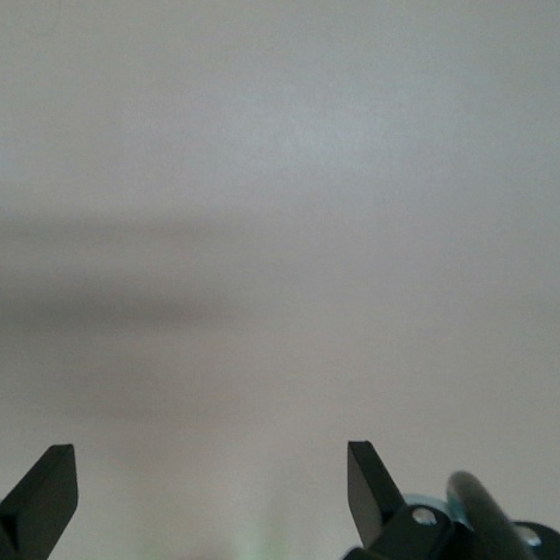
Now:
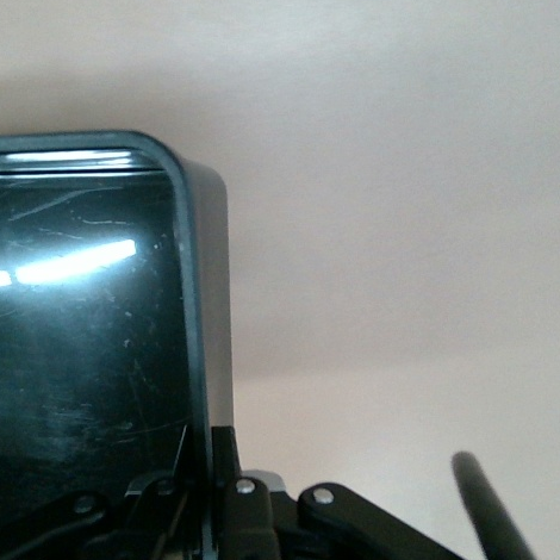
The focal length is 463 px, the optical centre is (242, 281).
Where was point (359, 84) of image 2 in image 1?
[289, 122]
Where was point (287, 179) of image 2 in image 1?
[234, 171]
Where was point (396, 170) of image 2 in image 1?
[305, 183]
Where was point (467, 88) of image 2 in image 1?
[356, 142]
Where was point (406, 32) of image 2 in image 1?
[322, 99]
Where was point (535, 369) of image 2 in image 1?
[390, 361]
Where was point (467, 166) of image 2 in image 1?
[352, 192]
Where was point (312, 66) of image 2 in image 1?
[262, 105]
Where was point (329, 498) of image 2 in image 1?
on the gripper
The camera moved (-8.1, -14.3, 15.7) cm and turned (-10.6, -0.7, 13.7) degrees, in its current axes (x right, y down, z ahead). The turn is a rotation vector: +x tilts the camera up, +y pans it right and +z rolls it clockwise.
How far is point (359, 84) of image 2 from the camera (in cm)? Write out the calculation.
Same point in image 1: (289, 122)
Lens distortion: small
Corrected for the turn = (289, 122) rotated by (10.6, 0.7, -13.7) degrees = (246, 11)
Disparity in x = 246 - 359 = -113 px
Pixels from centre = 246 - 242 = 4 px
Depth = (focal length * move right - pixels from centre * move ahead) / disparity = (463 * (-8.1) - 4 * 15.7) / (-113) = (-3750.3 - 62.8) / (-113) = -3813.1 / (-113) = 33.7 cm
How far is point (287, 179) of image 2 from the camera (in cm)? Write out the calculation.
Same point in image 1: (234, 171)
Lens distortion: small
Corrected for the turn = (234, 171) rotated by (10.6, 0.7, -13.7) degrees = (201, 81)
Disparity in y = 81 - 179 = -98 px
Pixels from centre = 81 - 281 = -200 px
Depth = (focal length * move down - pixels from centre * move ahead) / disparity = (463 * (-14.3) - (-200) * 15.7) / (-98) = (-6620.9 - (-3140)) / (-98) = -3480.9 / (-98) = 35.5 cm
